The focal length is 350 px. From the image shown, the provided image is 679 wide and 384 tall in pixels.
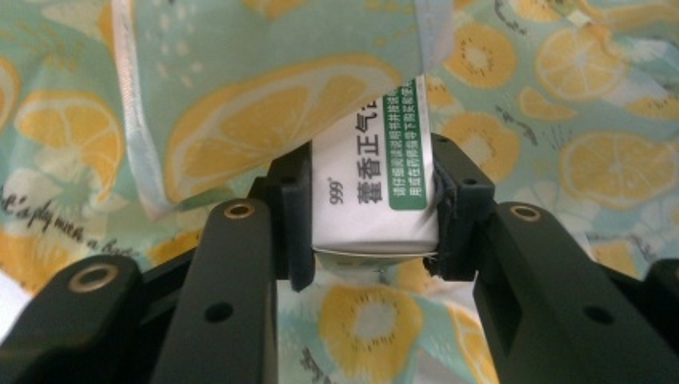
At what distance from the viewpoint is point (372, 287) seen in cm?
15.8

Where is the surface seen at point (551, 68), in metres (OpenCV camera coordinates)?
(0.132, -0.078, 0.215)

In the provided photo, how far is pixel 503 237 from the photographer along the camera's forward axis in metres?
0.076

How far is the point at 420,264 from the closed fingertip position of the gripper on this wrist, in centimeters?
8.0

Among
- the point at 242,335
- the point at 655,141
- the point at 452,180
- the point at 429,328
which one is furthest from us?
the point at 655,141

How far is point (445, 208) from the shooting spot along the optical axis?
8.6cm

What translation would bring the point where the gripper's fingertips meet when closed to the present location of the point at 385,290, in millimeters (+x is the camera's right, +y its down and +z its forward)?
(16, 49, 48)

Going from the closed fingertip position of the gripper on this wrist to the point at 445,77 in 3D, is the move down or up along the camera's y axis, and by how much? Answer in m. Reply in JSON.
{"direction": "up", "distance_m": 0.066}

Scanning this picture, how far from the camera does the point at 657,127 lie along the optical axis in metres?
0.193

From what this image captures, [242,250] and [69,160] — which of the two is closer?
[242,250]

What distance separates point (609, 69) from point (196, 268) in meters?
0.259

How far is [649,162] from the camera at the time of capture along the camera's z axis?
18.4 cm

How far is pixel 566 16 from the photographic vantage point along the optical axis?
22.8cm

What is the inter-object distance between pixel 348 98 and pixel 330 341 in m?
0.106

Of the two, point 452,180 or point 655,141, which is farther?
point 655,141

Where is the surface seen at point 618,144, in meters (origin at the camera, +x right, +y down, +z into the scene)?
(0.154, -0.026, 0.191)

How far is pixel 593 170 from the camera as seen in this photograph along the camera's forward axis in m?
0.185

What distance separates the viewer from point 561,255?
6.6cm

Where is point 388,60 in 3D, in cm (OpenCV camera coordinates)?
(1.2, -3.2, 8.4)

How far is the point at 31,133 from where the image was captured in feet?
0.537

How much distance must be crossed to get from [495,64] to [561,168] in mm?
77

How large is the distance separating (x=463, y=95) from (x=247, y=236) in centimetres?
18.0

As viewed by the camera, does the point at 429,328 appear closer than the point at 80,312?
No

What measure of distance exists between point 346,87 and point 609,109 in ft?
0.645

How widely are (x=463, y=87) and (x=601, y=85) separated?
83 mm

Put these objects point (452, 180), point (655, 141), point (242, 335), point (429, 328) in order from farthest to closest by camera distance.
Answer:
point (655, 141)
point (429, 328)
point (452, 180)
point (242, 335)

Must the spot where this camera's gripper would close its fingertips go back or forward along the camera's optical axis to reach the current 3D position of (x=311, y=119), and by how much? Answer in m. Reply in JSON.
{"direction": "back", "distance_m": 0.020}
